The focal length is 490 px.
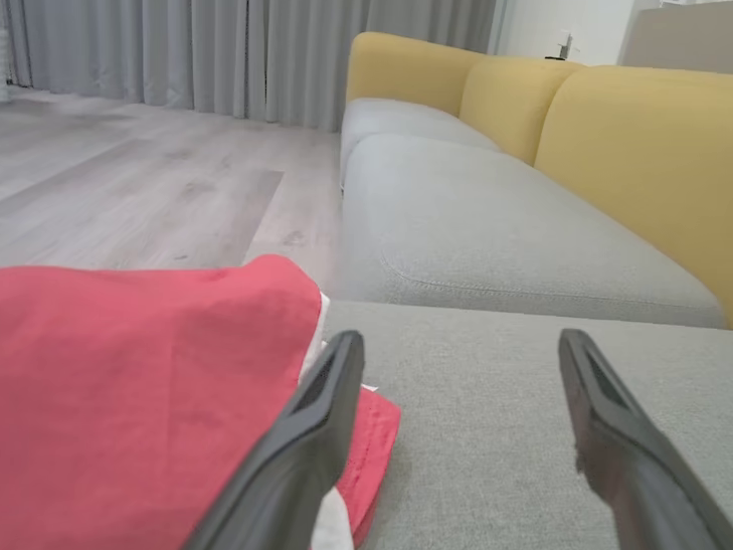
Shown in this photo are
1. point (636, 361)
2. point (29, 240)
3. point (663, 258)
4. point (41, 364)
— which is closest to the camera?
point (41, 364)

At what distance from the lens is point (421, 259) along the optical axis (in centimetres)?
64.9

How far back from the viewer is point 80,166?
6.735 feet

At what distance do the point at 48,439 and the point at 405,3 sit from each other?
145.59 inches

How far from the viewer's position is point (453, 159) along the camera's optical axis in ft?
4.062

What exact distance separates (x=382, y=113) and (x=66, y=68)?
2.458m

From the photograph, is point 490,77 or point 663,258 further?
point 490,77

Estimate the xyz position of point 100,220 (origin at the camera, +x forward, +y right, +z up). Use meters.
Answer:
(1.582, -0.758, 0.152)

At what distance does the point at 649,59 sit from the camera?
1.545 metres

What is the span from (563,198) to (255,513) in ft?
3.580

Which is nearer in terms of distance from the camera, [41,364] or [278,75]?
[41,364]

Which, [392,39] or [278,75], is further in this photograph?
[278,75]

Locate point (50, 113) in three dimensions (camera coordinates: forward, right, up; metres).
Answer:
(2.852, -1.593, 0.822)

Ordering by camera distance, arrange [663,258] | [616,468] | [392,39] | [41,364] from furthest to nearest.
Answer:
[392,39], [663,258], [41,364], [616,468]

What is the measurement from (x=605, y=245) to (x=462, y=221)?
0.240 meters

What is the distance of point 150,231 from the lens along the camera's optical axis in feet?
5.103

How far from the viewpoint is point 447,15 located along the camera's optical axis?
3383mm

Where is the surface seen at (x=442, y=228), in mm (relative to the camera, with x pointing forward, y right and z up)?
(727, 114, 68)

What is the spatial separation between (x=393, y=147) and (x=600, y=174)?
54.1 cm

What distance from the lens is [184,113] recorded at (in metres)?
3.399

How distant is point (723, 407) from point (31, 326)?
1.363 feet

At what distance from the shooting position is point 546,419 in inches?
11.84

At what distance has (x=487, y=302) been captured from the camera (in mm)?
613
